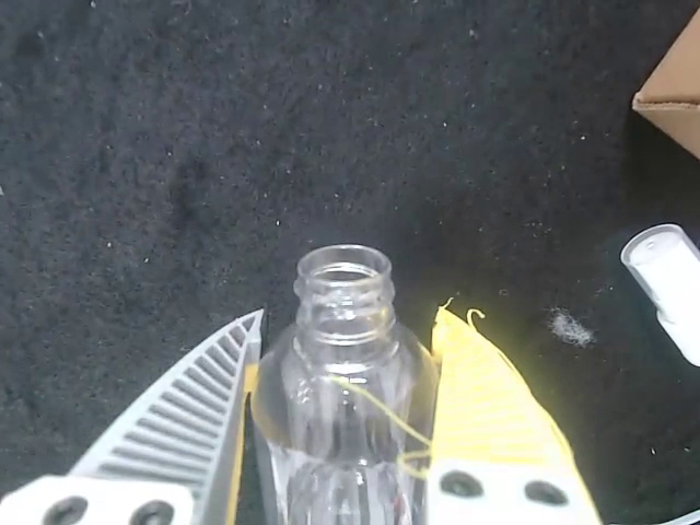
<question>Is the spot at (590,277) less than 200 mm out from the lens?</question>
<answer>Yes.</answer>
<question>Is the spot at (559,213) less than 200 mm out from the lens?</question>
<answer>Yes.</answer>
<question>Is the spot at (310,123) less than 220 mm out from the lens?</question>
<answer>Yes.</answer>
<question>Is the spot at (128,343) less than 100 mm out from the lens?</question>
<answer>No.</answer>
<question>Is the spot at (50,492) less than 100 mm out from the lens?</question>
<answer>Yes.</answer>
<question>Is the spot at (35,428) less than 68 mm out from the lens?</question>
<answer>No.</answer>
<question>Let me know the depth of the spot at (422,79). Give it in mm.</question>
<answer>Approximately 137 mm.</answer>
